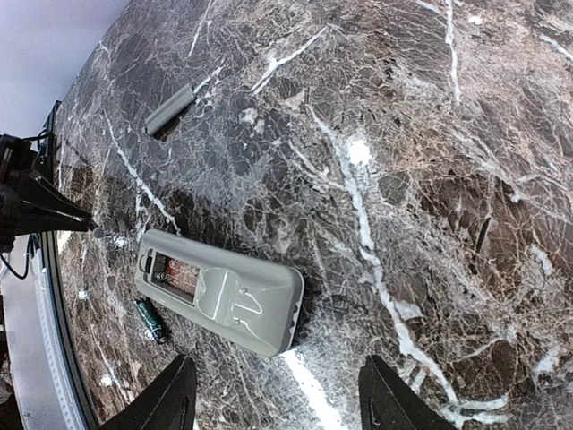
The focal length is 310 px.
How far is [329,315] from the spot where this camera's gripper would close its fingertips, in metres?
0.06

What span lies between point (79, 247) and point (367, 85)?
1.143 feet

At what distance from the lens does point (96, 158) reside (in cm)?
33.1

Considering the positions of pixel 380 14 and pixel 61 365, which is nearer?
pixel 380 14

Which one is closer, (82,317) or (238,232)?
(238,232)

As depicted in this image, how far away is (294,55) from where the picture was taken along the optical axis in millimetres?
193

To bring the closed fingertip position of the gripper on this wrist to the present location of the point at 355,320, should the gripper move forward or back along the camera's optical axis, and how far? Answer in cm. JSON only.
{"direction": "forward", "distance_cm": 4.7}

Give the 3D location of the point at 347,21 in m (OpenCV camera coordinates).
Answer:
(0.047, -0.130, 0.174)

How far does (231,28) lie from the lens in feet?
0.78

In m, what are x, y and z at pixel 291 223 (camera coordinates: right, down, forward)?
(0.007, 0.004, 0.170)

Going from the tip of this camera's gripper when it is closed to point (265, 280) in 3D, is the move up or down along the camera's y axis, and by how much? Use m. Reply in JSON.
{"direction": "up", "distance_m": 0.019}

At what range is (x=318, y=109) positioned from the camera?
0.571 feet

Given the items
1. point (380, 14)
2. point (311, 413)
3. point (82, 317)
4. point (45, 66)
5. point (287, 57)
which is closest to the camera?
point (311, 413)

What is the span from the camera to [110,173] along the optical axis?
299 mm

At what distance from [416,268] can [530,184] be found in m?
0.07

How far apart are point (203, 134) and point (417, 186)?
0.521 ft

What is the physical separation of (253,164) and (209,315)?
9.6cm

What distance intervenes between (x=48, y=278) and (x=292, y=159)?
0.42 m

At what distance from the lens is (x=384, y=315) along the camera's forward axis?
0.439 ft

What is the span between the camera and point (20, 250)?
19.78 inches

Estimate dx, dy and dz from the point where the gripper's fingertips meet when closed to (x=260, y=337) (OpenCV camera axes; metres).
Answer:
(-0.009, 0.009, 0.051)

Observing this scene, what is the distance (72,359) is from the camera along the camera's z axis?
0.29m

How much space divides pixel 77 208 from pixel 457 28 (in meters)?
0.32

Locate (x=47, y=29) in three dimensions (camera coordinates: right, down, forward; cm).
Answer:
(-45.4, -36.6, 40.6)

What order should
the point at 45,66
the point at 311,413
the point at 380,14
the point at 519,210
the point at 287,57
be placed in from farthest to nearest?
the point at 45,66, the point at 287,57, the point at 380,14, the point at 311,413, the point at 519,210

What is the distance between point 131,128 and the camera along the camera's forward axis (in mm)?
293

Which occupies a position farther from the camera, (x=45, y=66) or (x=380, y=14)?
(x=45, y=66)
